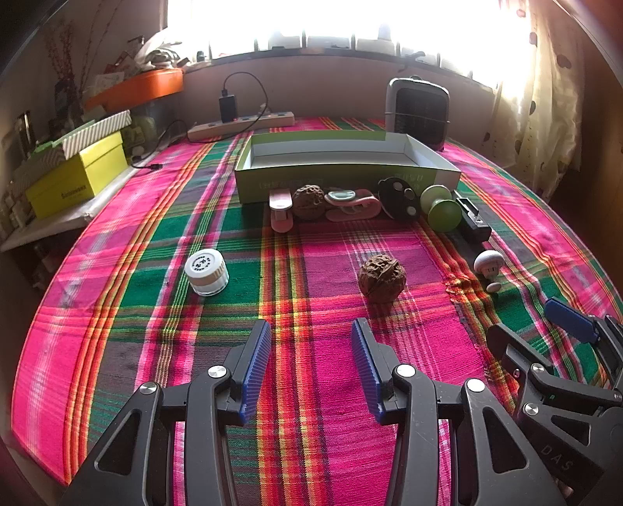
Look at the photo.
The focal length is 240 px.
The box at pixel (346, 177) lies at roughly 0.21 m from the camera.
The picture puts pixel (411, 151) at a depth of 0.31 m.
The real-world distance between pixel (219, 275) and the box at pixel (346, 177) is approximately 0.14 m.
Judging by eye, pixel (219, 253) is 0.15 m from the camera.
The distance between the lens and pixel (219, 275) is 0.14 m.
